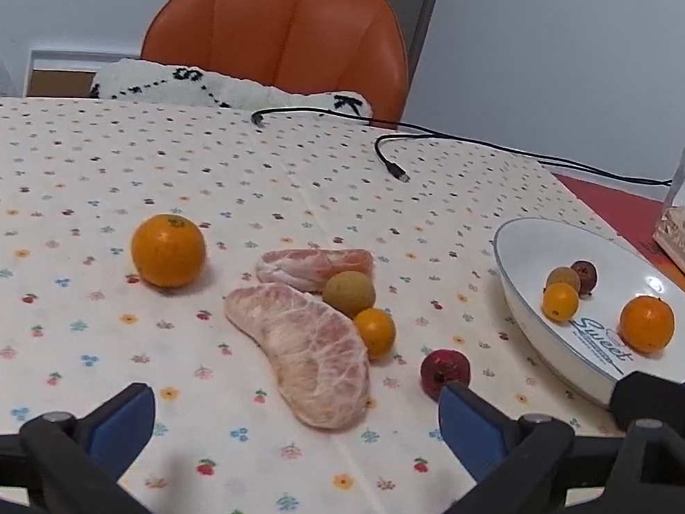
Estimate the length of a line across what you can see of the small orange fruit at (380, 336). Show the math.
Actual size ≈ 2.4 cm
Endpoints: (368, 309), (388, 355)
Size in the image = √((388 - 368)² + (355 - 309)²) = 50 px
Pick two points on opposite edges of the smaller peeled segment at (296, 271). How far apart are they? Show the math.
Actual size ≈ 6.7 cm
Endpoints: (255, 271), (372, 271)
Size in the image = 372 - 255 = 117 px
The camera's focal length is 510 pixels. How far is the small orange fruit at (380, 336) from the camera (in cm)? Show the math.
Distance = focal length · actual size / size in the image = 510 · 2.4 / 50 = 24.5 cm
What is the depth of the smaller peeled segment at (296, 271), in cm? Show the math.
Distance = focal length · actual size / size in the image = 510 · 6.7 / 117 = 29.2 cm
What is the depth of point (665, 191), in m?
0.837
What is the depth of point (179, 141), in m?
0.428
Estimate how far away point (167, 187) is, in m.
0.353
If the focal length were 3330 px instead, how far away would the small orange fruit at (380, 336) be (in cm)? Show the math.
Distance = focal length · actual size / size in the image = 3330 · 2.4 / 50 = 159.8 cm
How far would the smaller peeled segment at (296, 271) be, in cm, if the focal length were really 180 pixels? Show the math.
Distance = focal length · actual size / size in the image = 180 · 6.7 / 117 = 10.3 cm
